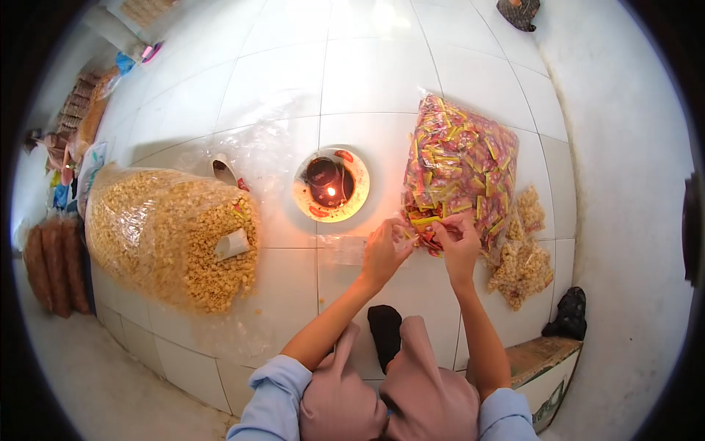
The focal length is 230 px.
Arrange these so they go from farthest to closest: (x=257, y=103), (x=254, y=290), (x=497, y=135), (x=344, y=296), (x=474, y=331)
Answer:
(x=257, y=103)
(x=254, y=290)
(x=497, y=135)
(x=344, y=296)
(x=474, y=331)

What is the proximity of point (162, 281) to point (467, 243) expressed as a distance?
30.10 inches

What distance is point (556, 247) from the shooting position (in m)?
0.551

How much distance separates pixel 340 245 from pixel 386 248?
18.9 cm

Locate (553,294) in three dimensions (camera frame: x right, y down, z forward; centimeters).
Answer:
(69.9, 22.9, 53.8)

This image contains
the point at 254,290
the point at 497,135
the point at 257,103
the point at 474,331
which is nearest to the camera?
the point at 474,331

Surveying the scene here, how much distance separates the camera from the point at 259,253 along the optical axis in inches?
22.00

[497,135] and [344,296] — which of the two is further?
[497,135]

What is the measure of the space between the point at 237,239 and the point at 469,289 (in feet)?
1.735

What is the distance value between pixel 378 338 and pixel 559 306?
0.702m

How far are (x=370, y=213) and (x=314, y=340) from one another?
0.382m

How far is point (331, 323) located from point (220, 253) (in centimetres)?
42.1

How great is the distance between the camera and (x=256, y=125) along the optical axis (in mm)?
559

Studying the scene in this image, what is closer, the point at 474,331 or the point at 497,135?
the point at 474,331

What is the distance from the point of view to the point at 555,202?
0.560 m

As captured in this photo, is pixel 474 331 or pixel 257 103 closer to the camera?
pixel 474 331

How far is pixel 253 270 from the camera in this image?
549 millimetres

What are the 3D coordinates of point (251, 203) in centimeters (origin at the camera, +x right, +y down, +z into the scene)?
(-28.5, -7.1, 56.7)

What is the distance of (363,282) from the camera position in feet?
1.283

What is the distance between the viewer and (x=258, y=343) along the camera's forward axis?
56.3 centimetres

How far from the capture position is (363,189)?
56.8 centimetres

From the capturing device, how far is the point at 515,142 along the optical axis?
1.583 feet

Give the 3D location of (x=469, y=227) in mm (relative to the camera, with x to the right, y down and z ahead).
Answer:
(176, -2, 318)
